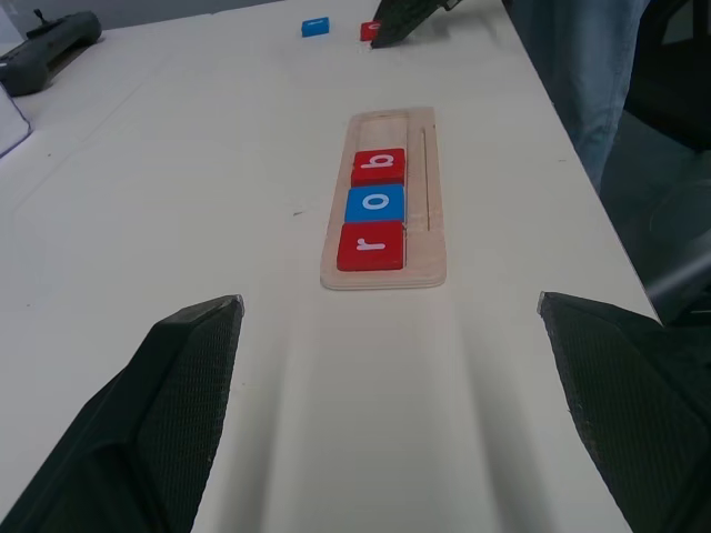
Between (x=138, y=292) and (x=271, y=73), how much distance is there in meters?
0.274

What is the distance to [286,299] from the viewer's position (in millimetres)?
208

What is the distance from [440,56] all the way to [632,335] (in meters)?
0.366

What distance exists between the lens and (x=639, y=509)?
0.069m

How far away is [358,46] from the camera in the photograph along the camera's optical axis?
429 millimetres

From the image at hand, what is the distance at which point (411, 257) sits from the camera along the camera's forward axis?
0.678 ft

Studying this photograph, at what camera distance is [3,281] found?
0.253m

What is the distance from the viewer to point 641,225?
356 millimetres

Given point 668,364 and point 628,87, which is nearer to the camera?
point 668,364

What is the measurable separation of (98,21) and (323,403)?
2.173 feet

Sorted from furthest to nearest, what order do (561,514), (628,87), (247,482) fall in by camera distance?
(628,87) > (247,482) > (561,514)

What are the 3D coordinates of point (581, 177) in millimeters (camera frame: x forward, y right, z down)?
(237, 123, -50)

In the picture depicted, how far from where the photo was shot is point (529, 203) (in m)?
0.228

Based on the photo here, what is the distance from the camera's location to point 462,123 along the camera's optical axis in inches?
11.59

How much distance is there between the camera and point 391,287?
0.201 m

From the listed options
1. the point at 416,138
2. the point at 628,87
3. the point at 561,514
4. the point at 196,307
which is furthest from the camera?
the point at 628,87

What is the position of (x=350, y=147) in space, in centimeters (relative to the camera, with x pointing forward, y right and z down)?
(28.9, -0.4, -8.0)

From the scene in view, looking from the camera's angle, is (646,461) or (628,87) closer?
(646,461)

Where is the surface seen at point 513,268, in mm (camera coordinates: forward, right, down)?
(199, 72, 0)

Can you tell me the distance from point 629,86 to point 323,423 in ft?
3.044

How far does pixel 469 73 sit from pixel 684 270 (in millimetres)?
222

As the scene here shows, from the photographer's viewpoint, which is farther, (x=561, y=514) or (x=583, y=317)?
(x=561, y=514)

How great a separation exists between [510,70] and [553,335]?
1.006 feet
